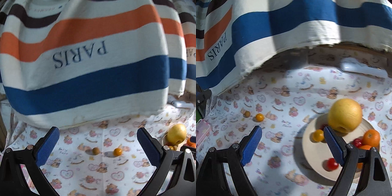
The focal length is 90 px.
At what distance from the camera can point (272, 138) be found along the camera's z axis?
228 mm

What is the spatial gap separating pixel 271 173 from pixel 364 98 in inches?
12.04

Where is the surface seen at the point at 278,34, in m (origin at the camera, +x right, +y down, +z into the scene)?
(-0.034, -0.139, 0.166)

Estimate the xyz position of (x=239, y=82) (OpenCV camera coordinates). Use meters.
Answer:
(-0.147, -0.044, 0.214)

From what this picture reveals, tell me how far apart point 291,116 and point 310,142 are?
0.377 feet

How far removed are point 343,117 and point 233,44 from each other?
0.260m

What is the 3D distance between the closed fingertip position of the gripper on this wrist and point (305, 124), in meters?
0.145

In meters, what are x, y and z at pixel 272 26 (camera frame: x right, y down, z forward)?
(-0.045, -0.153, 0.151)

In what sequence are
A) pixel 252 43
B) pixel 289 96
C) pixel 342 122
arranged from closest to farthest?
pixel 252 43
pixel 342 122
pixel 289 96

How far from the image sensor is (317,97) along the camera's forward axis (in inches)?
9.89

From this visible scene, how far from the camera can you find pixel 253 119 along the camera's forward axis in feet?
0.986

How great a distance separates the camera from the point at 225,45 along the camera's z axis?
0.596 ft

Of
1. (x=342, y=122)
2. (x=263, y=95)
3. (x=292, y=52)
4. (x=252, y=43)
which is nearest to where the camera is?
(x=252, y=43)

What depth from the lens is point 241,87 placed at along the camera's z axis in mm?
309

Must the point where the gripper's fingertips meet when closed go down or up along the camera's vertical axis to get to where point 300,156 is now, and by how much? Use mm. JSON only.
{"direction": "down", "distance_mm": 88}

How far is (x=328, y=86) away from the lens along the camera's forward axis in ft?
0.734

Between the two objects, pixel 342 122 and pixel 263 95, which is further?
pixel 263 95

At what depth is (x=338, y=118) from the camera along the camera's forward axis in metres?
0.177

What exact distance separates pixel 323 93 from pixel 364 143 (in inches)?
6.59

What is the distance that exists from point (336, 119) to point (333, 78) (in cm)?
9.9

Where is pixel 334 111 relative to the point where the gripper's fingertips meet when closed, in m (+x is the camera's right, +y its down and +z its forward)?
(0.090, -0.012, 0.062)

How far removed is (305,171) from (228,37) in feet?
1.251

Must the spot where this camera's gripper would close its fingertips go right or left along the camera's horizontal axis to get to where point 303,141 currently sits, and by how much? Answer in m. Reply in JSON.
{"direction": "right", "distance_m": 0.021}

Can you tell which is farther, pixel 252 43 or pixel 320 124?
pixel 320 124

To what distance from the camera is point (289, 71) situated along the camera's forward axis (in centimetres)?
23.9

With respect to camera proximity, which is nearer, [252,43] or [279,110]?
[252,43]

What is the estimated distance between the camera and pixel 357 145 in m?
0.148
